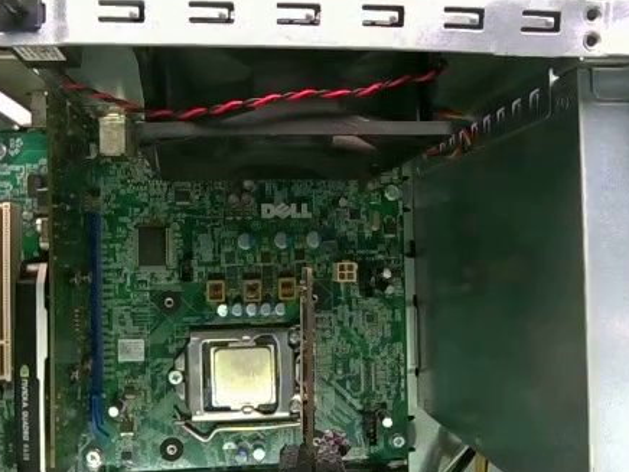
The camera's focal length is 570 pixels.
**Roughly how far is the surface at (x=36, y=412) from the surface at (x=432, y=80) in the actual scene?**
roughly 18.5 cm

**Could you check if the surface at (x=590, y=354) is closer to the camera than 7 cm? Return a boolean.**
false

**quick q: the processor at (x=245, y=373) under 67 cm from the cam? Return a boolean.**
true

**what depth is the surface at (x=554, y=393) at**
roughly 18.8 cm

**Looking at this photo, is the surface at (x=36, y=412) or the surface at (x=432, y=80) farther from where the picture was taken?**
the surface at (x=36, y=412)

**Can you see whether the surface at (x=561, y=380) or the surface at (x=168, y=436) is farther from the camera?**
the surface at (x=168, y=436)

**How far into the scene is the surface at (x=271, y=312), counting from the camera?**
roughly 29.8 cm

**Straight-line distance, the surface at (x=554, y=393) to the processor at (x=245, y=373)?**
roughly 15.2 cm

